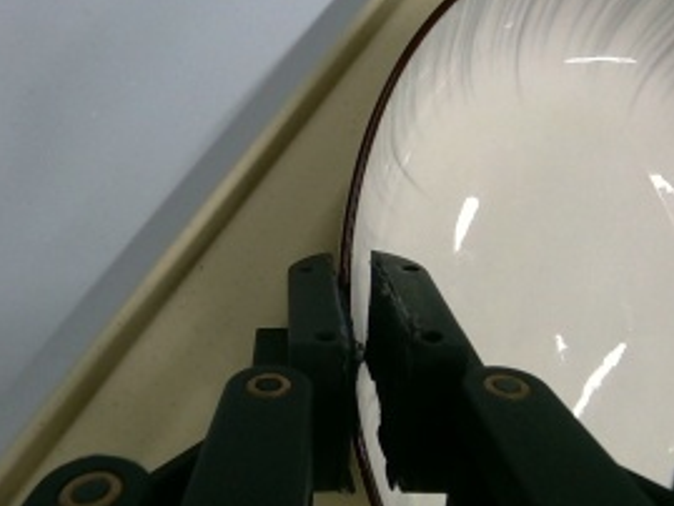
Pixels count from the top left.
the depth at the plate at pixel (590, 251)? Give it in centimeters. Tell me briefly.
Roughly 17.0 centimetres.
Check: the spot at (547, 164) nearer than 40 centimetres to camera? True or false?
True
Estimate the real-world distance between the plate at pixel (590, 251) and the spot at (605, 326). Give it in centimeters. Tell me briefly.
Straight line: 2.3 centimetres.
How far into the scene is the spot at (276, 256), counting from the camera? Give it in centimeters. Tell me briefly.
I'd say 13.5 centimetres.
